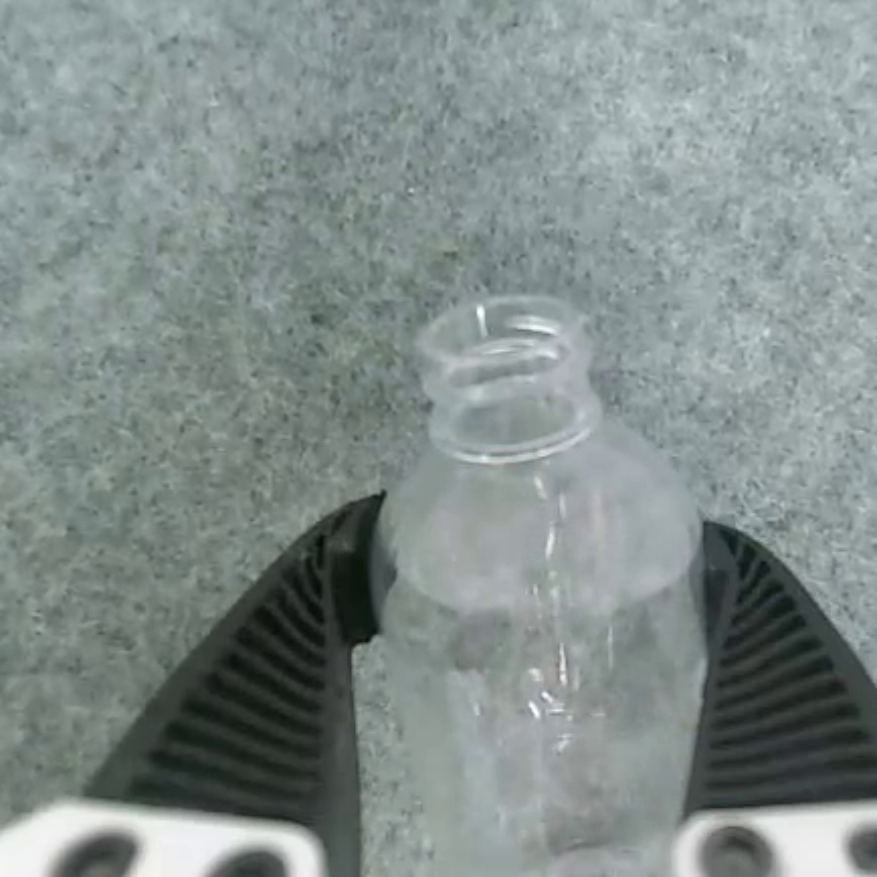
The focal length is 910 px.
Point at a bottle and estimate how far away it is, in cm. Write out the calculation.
Position in the image: (538, 568)
Edges: (372, 587), (702, 587)
Apparent size = 702 − 372 = 330 px
Physical size ≈ 4.4 cm
Distance = focal length × physical size / apparent size = 910 × 4.4 / 330 = 12.1 cm
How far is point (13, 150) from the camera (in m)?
0.174
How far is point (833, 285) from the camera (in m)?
0.189
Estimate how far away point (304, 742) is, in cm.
9.3
